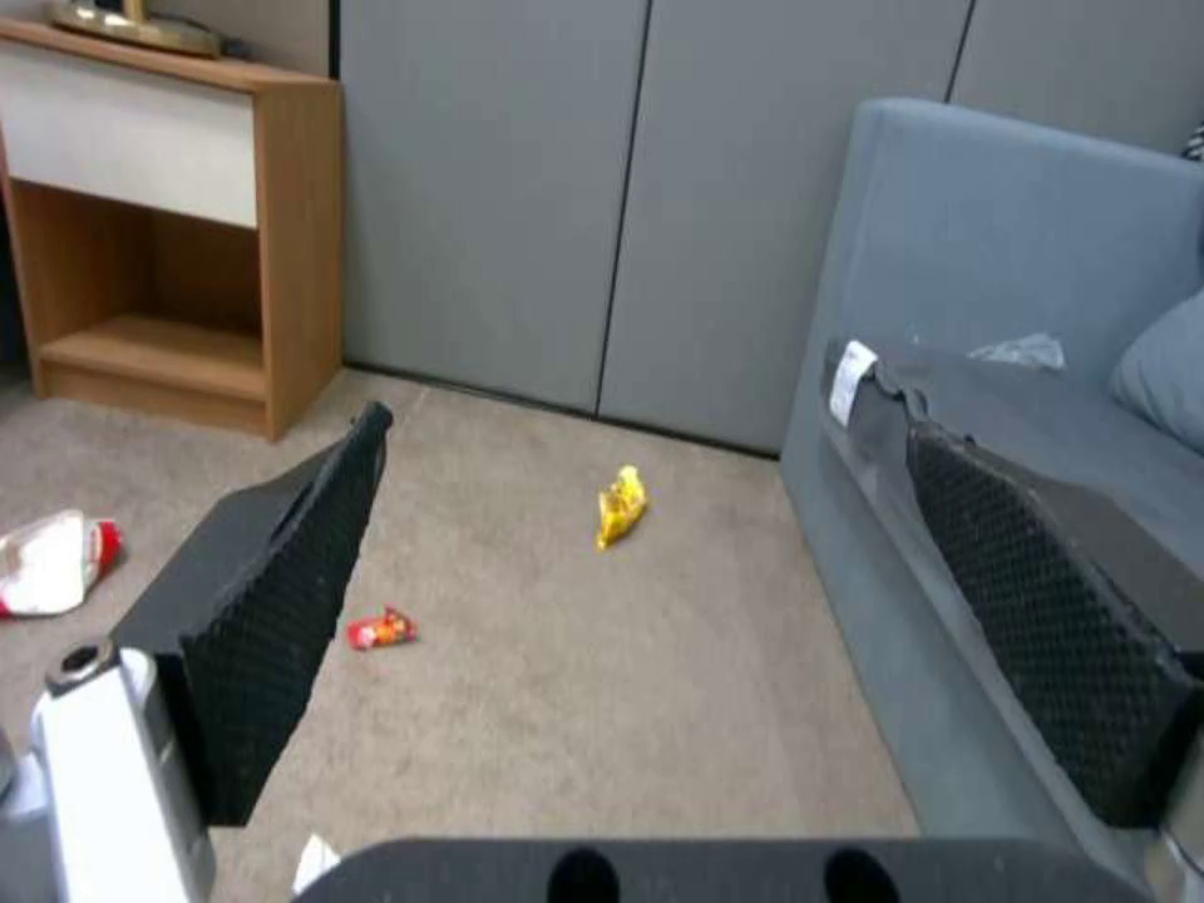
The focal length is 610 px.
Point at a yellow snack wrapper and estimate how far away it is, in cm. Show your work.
Location: (621, 503)
Opposite edges: (600, 493), (635, 524)
Apparent span = √((635 − 600)² + (524 − 493)²) = 47 px
True span ≈ 7.6 cm
Distance = focal length × true span / apparent span = 610 × 7.6 / 47 = 98.6 cm
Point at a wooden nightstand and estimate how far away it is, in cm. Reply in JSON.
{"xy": [173, 183], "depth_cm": 89.5}
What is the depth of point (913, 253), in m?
1.02
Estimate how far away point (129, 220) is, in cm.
114.2
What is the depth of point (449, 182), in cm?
120.4
